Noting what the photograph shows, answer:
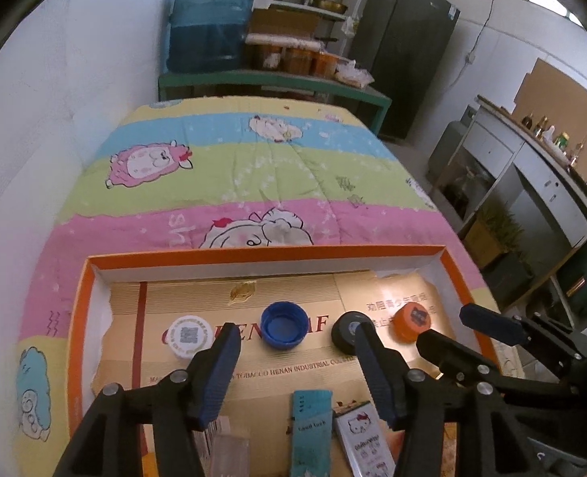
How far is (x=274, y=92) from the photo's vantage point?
4.102ft

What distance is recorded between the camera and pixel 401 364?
0.078 meters

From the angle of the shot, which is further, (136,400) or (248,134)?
(248,134)

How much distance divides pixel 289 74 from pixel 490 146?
1.005 meters

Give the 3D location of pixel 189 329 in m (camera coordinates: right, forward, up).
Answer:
(-0.062, 0.129, -0.052)

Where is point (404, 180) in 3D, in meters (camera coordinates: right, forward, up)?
(0.170, 0.347, 0.092)

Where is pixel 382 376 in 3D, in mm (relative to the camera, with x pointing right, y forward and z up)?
(32, 75, -49)

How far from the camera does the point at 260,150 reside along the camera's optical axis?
12.15 inches

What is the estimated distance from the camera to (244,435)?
0.335 ft

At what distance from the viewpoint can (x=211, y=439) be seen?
0.284 feet

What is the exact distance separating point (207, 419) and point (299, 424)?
6.8cm

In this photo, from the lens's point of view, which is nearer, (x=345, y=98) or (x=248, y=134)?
(x=248, y=134)

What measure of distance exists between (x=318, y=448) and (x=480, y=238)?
129.7 cm

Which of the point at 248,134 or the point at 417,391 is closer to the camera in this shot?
the point at 417,391

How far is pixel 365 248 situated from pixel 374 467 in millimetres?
154

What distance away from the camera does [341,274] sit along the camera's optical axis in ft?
0.640

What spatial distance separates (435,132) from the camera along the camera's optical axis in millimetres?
1732

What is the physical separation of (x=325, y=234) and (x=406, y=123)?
2135mm

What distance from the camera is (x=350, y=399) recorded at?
0.126 m

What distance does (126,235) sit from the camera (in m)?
0.182

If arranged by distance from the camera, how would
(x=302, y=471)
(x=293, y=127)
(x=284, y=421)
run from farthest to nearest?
(x=293, y=127) > (x=284, y=421) > (x=302, y=471)

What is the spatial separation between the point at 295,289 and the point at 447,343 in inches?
4.37

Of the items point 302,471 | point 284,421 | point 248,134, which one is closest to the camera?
point 302,471
